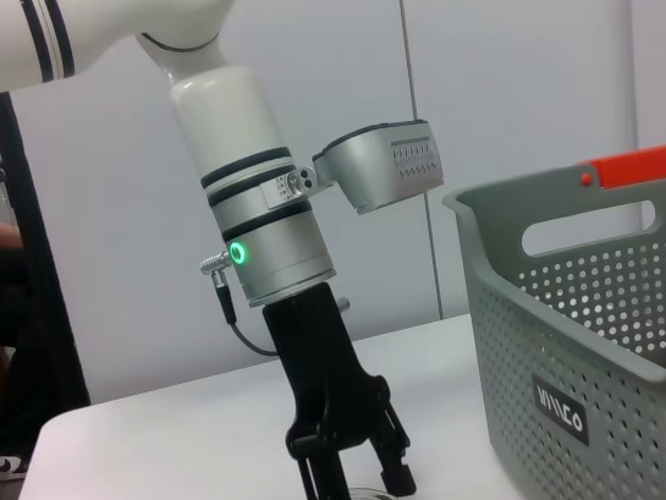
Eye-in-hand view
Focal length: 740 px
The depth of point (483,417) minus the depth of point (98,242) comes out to -16 cm.
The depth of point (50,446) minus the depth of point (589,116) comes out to -14 cm.
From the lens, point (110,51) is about 71 cm away.
